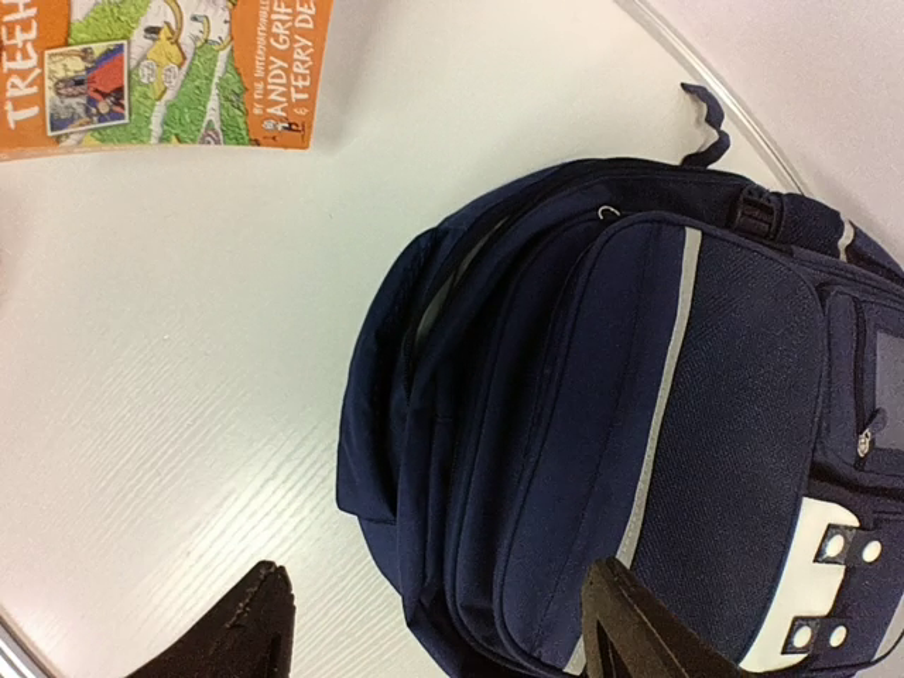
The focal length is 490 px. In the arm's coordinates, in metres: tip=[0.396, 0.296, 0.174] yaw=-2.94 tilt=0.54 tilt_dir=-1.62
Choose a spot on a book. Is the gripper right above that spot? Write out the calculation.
Book: at (99, 74)
Going straight down, the gripper lands at: (409, 474)
Error right in the image ≈ -0.141 m
Error up in the image ≈ 0.172 m
Image right, in the arm's axes = (cos(yaw), sin(yaw)) = (cos(-2.94), sin(-2.94)) = (-0.980, -0.200)
Image up, in the arm's axes = (-sin(yaw), cos(yaw)) = (0.200, -0.980)
Move = error right × image right + error up × image up = -0.141 × (-0.980, -0.200) + 0.172 × (0.200, -0.980) = (0.173, -0.140) m
Goal = tip + move = (0.396, 0.296) + (0.173, -0.140) = (0.569, 0.156) m
Distance to move = √(0.173² + (-0.140)²) = 0.223 m
Lined up (within 0.02 m)? 0.223 ≥ 0.02, so no
